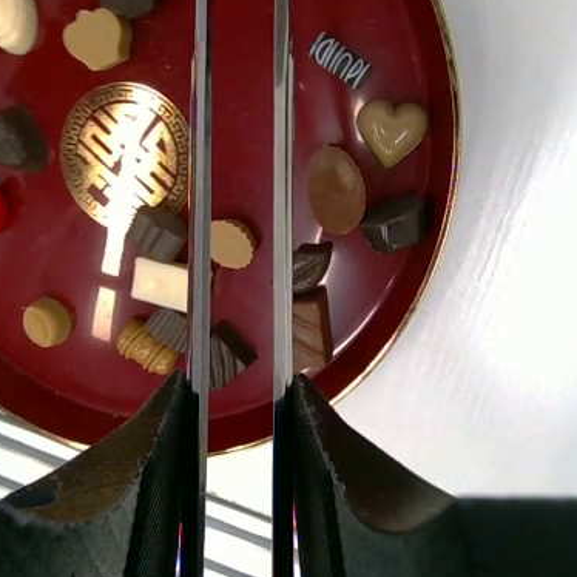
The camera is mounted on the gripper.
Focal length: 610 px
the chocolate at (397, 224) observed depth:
9.7 in
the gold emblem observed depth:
11.3 in
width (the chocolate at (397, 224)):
1.1 in
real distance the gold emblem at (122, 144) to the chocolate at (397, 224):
5.3 in
